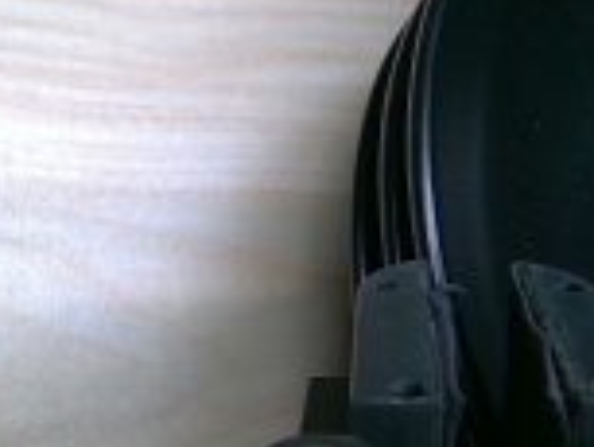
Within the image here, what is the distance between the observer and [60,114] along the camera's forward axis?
0.502ft

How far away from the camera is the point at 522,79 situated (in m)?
0.18

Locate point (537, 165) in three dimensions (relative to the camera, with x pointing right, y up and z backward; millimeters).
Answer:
(50, 12, -172)

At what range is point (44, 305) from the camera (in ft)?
0.45

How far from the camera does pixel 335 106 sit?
0.18m

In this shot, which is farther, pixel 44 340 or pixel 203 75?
pixel 203 75

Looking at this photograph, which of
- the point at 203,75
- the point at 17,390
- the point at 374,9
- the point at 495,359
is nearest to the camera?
the point at 495,359

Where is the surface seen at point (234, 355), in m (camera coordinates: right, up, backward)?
(-0.010, -0.023, -0.147)

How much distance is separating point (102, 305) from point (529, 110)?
95mm

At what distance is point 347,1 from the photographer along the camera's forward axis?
0.659ft

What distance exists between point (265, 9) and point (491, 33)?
49 millimetres

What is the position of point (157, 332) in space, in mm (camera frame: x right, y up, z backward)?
(-23, -18, -142)

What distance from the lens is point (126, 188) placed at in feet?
0.50

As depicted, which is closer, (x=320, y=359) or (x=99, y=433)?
(x=99, y=433)

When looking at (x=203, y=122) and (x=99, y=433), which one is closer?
(x=99, y=433)

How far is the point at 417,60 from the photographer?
140mm

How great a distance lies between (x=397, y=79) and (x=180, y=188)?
4.4 centimetres

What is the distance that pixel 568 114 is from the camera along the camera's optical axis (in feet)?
0.60

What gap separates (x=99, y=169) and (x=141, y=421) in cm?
4.5

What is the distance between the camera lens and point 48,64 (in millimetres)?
157

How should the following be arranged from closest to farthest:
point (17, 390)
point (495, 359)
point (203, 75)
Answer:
point (495, 359) < point (17, 390) < point (203, 75)

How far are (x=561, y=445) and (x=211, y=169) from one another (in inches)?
4.00

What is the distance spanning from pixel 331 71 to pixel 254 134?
0.03 m
